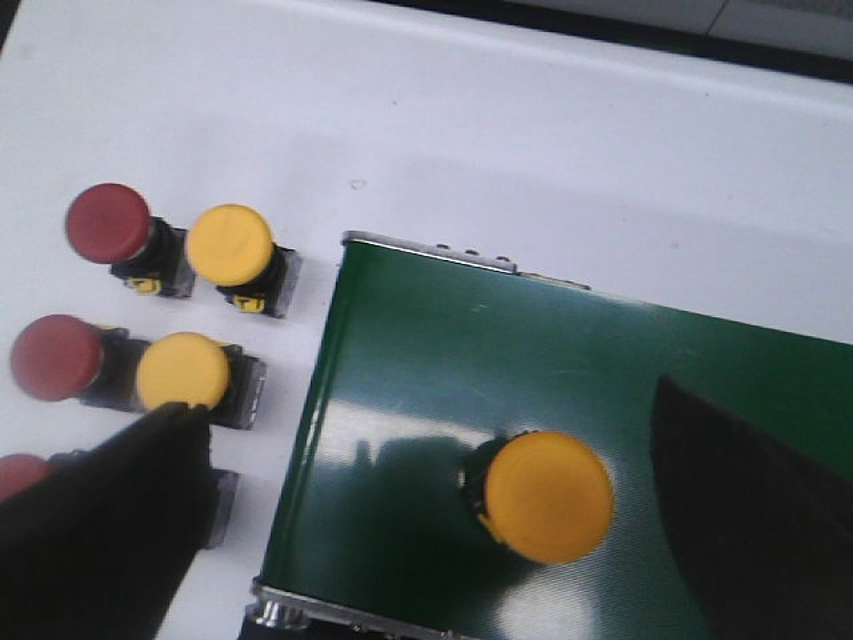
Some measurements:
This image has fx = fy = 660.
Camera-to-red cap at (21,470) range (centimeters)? 22 cm.
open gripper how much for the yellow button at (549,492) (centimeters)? 4 cm.
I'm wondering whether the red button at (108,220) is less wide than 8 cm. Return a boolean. True
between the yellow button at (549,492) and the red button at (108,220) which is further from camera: The red button.
